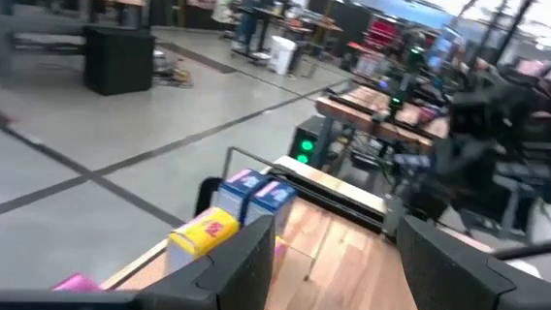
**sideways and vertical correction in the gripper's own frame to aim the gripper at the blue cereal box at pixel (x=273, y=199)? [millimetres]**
Shift 67 millimetres left and 126 millimetres down.

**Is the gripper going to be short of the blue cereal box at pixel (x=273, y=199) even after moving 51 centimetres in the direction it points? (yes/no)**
no

